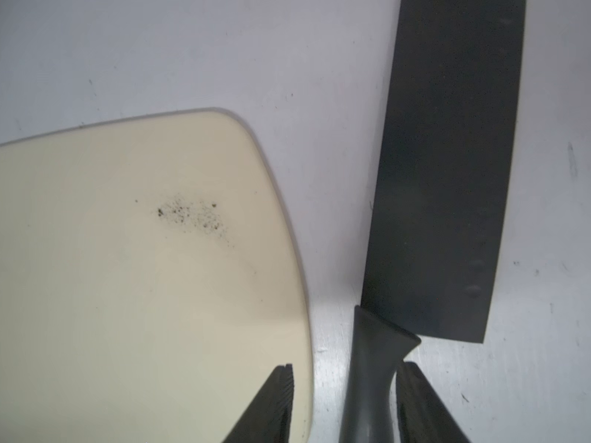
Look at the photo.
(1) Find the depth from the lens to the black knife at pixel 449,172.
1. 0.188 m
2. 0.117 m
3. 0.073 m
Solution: 2
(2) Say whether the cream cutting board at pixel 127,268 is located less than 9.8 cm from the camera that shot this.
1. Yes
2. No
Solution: 2
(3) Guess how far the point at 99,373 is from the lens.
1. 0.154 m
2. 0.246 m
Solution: 1
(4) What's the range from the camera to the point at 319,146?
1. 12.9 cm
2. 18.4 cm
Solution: 1
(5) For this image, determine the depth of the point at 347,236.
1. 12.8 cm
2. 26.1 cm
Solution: 1
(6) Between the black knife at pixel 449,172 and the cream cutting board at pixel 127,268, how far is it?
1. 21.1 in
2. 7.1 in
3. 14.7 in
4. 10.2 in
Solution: 2
